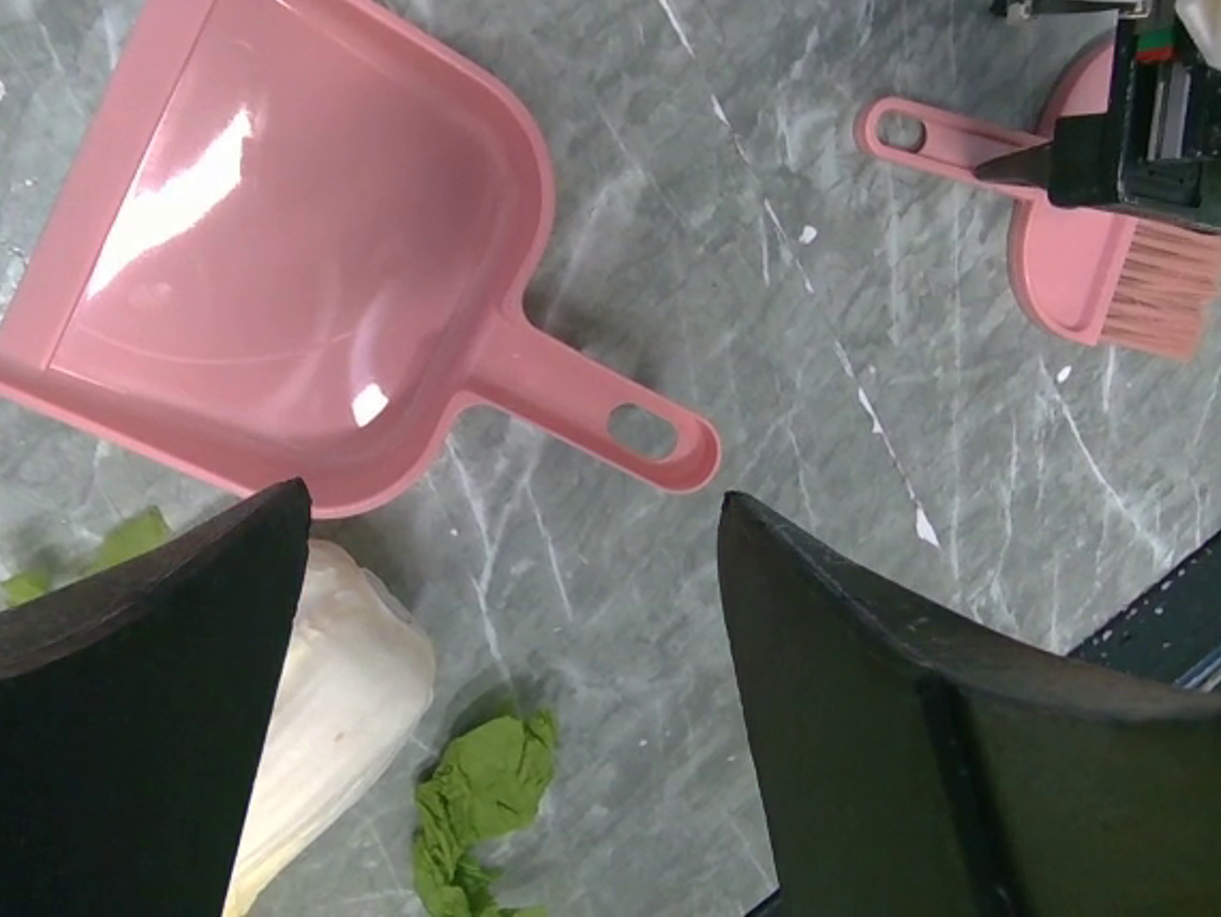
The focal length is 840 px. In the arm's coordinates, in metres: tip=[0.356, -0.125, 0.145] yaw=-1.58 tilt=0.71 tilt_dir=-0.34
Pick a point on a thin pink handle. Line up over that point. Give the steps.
Thin pink handle: pixel (532, 376)
Where the gripper would land: (424, 383)
Gap right in the image ~ 0.029 m
Gap up in the image ~ 0.004 m
Image right, in the arm's axes = (cos(yaw), sin(yaw)) = (cos(-1.58), sin(-1.58)) = (-0.009, -1.000)
Image up, in the arm's axes = (-sin(yaw), cos(yaw)) = (1.000, -0.009)
Move = gap right * image right + gap up * image up = 0.029 * (-0.009, -1.000) + 0.004 * (1.000, -0.009) = (0.004, -0.029) m
Goal = tip + move = (0.356, -0.125) + (0.004, -0.029) = (0.360, -0.154) m
Distance to move = sqrt(0.004**2 + (-0.029)**2) = 0.029 m
Lined up before the move (within 0.02 m)? 0.029 >= 0.02, so no
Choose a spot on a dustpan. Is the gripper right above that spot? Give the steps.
Dustpan: pixel (283, 262)
Where the gripper would land: (424, 383)
Gap right in the image ~ -0.041 m
Gap up in the image ~ 0.037 m
Image right, in the arm's axes = (cos(yaw), sin(yaw)) = (cos(-1.58), sin(-1.58)) = (-0.009, -1.000)
Image up, in the arm's axes = (-sin(yaw), cos(yaw)) = (1.000, -0.009)
Move = gap right * image right + gap up * image up = -0.041 * (-0.009, -1.000) + 0.037 * (1.000, -0.009) = (0.037, 0.041) m
Goal = tip + move = (0.356, -0.125) + (0.037, 0.041) = (0.393, -0.084) m
Distance to move = sqrt(0.037**2 + 0.041**2) = 0.055 m
Lined up (within 0.02 m)? 0.055 >= 0.02, so no
